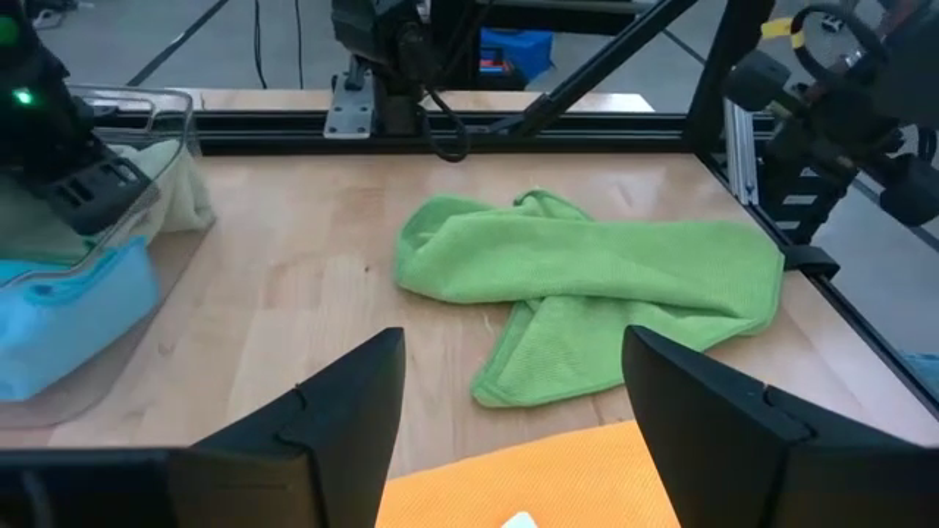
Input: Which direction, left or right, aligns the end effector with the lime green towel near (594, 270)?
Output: right
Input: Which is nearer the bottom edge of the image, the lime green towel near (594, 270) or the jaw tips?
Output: the jaw tips
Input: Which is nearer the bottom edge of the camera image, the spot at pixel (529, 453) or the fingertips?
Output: the spot at pixel (529, 453)
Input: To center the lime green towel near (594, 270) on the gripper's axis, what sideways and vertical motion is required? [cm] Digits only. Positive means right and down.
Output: 8.5, 7.5
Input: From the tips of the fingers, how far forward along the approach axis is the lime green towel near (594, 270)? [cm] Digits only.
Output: 25.7
